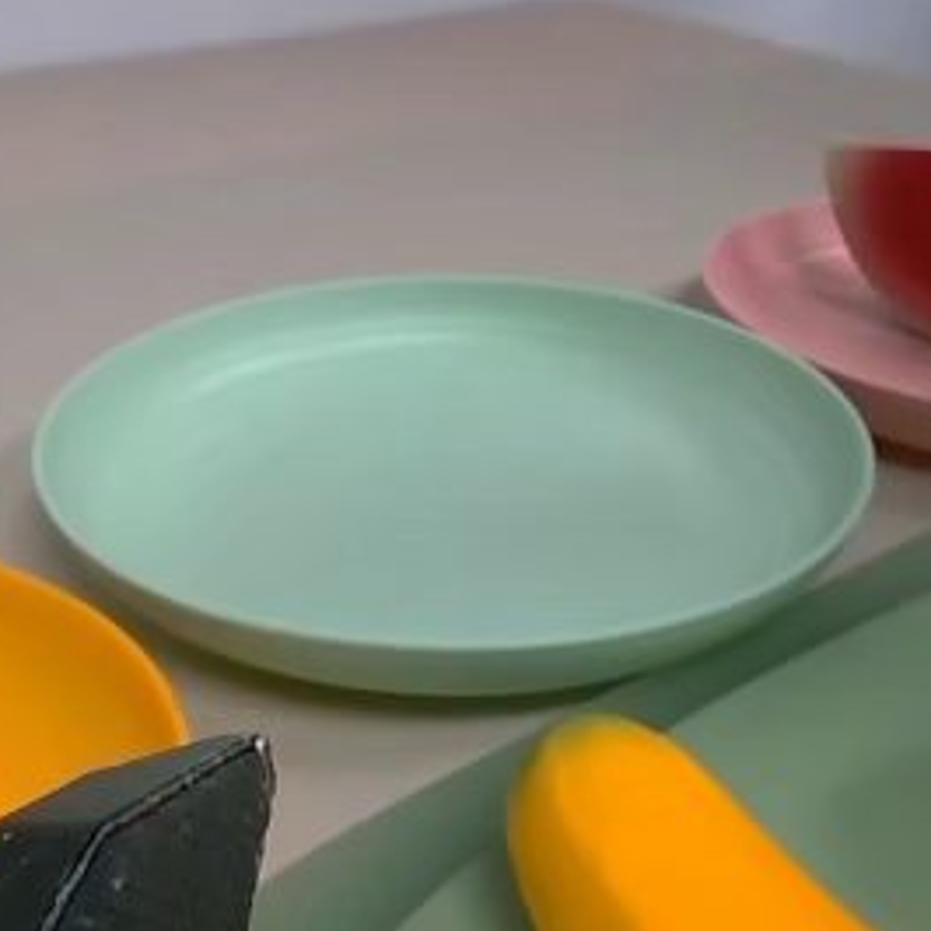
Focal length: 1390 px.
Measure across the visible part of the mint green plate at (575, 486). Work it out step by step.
Real size ~ 18.2 cm
Opposite edges: (40, 486), (869, 486)
Size in the image = 869 - 40 = 829 px
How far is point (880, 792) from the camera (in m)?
0.250
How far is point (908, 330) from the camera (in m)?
0.440
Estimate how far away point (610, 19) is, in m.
0.880
